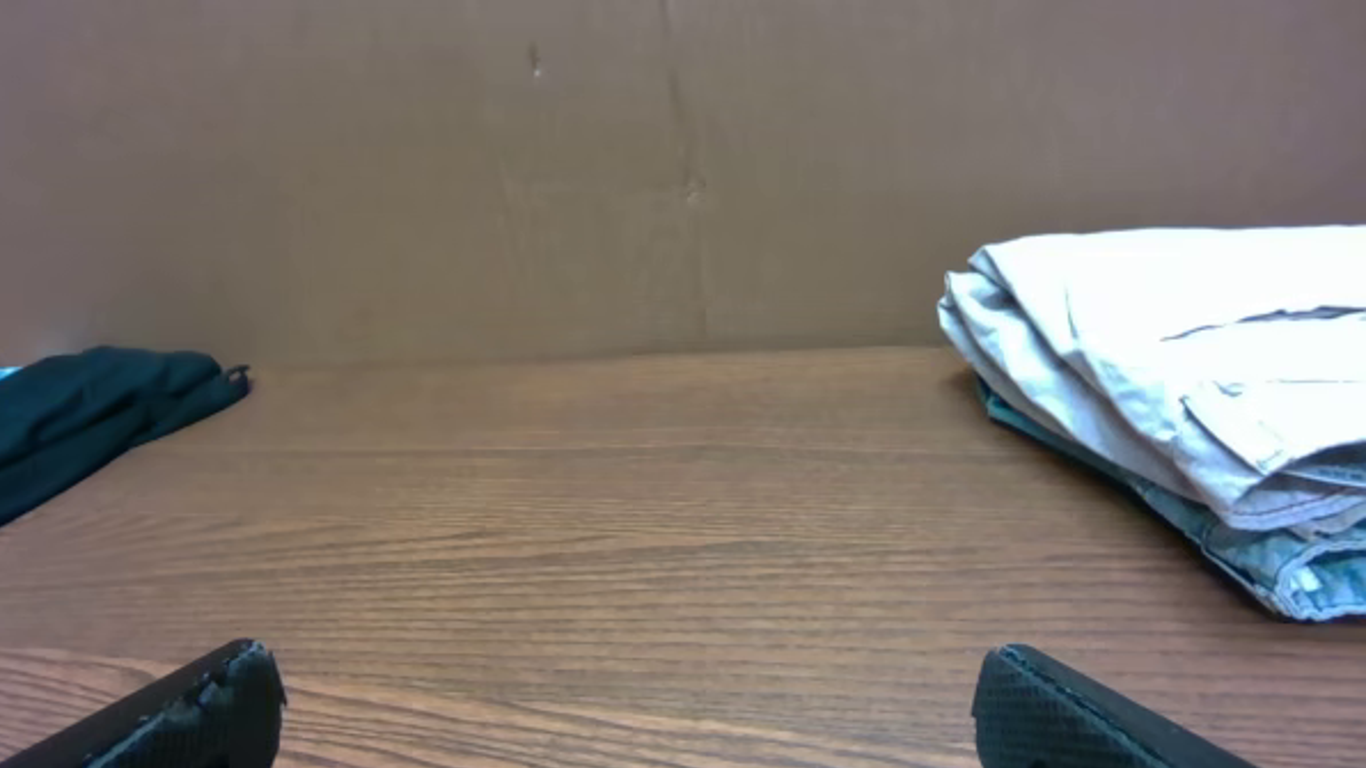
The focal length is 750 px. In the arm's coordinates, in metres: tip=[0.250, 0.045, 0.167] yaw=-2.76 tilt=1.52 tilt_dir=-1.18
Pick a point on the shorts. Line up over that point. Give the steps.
Shorts: at (1172, 345)
Going straight down, the gripper lands: below the picture
Offset right in the picture ≈ 0.239 m
Offset up in the picture ≈ 0.247 m
Picture right, in the arm's axes = (cos(yaw), sin(yaw)) = (cos(-2.76), sin(-2.76)) = (-0.928, -0.372)
Picture up, in the arm's axes = (-sin(yaw), cos(yaw)) = (0.372, -0.928)
Move = offset right · picture right + offset up · picture up = 0.239 · (-0.928, -0.372) + 0.247 · (0.372, -0.928) = (-0.130, -0.318) m
Target = tip + move = (0.250, 0.045) + (-0.130, -0.318) = (0.120, -0.273) m
Length of the move = √((-0.130)² + (-0.318)²) = 0.344 m
Lined up before the move (within 0.02 m)? 0.344 ≥ 0.02, so no
